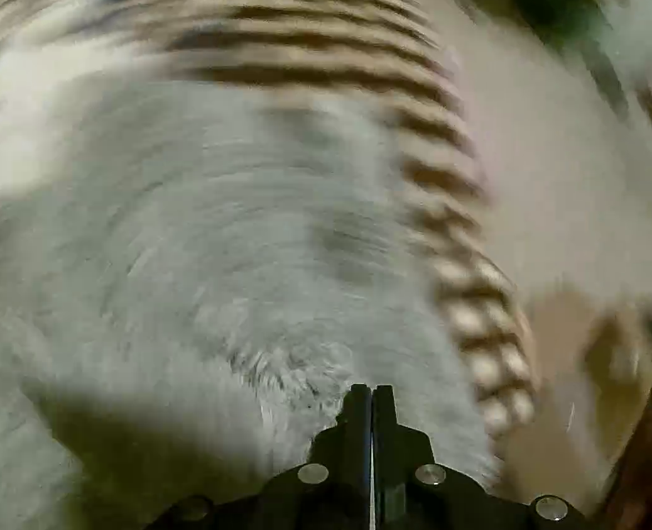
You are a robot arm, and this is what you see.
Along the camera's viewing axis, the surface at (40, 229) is 131 mm out.
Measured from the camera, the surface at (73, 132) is 149 mm away.
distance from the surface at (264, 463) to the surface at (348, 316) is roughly 74 mm
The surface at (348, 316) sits 173 mm from the camera.
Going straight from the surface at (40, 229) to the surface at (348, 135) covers 160 mm.
